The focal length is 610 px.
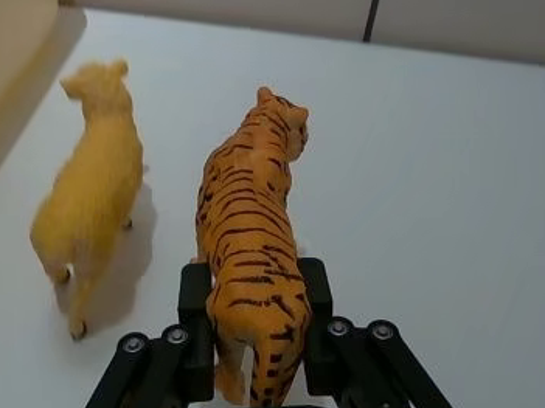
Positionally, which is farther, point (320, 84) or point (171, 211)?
point (320, 84)

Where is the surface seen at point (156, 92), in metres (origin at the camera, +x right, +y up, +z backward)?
(-0.064, 0.061, -0.328)

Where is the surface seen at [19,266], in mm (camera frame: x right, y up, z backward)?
(-98, -24, -234)

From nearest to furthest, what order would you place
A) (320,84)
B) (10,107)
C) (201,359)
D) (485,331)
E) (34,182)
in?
(201,359)
(485,331)
(34,182)
(10,107)
(320,84)

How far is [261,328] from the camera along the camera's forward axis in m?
0.15

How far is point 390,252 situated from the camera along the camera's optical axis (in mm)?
266

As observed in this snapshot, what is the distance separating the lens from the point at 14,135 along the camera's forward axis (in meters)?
0.29

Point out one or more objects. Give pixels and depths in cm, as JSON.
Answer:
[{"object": "orange black-striped plastic tiger", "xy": [255, 190], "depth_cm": 16.8}]

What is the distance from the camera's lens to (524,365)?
233 mm

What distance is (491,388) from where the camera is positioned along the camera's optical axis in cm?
22.4

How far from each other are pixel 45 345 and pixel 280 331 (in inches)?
4.09

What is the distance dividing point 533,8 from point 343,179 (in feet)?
0.59

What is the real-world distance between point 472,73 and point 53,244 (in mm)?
287

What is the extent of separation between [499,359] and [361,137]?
0.13 meters

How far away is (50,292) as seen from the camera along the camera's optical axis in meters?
0.23

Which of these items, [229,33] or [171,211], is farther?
[229,33]

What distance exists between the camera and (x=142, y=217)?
0.26m

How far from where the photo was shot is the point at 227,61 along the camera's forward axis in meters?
0.36
